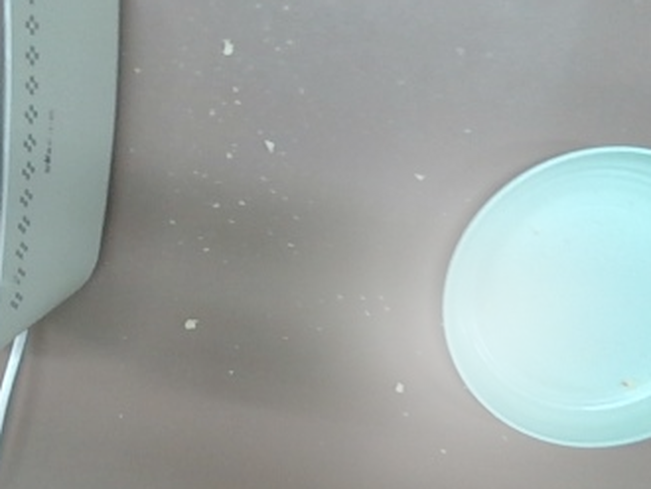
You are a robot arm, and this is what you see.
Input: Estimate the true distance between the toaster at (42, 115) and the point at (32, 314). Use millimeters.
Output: 113 mm
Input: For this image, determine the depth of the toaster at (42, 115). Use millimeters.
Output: 366 mm
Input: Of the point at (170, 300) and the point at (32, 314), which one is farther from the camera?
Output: the point at (170, 300)
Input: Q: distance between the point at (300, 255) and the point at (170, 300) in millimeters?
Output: 96 mm
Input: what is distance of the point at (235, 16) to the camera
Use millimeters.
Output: 480 mm
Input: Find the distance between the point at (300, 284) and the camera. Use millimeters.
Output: 515 mm
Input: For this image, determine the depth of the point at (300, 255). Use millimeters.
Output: 511 mm
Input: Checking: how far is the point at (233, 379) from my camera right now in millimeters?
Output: 532 mm
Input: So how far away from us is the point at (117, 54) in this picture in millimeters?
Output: 470 mm
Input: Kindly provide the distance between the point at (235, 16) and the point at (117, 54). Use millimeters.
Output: 76 mm
